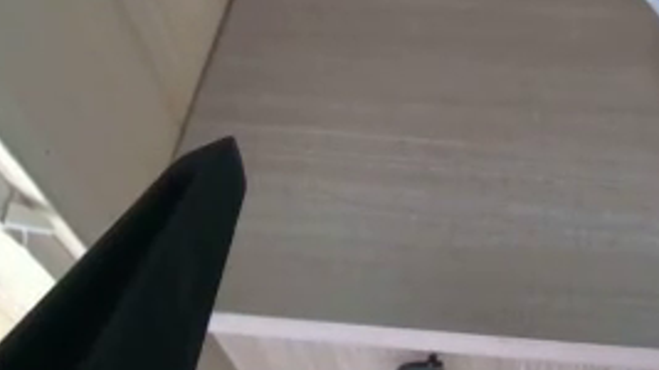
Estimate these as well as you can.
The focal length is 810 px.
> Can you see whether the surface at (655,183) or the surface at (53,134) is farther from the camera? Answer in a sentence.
Between the surface at (655,183) and the surface at (53,134), the one lying at greater depth is the surface at (655,183).
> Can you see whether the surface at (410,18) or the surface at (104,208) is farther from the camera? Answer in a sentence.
Between the surface at (410,18) and the surface at (104,208), the one lying at greater depth is the surface at (410,18).
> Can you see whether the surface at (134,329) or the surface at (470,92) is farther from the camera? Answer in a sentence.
Between the surface at (134,329) and the surface at (470,92), the one lying at greater depth is the surface at (470,92).
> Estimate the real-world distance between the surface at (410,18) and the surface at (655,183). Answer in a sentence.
The direct distance between the surface at (410,18) and the surface at (655,183) works out to 0.202 metres.
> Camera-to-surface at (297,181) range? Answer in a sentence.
The distance between the camera and the surface at (297,181) comes out to 0.499 metres.
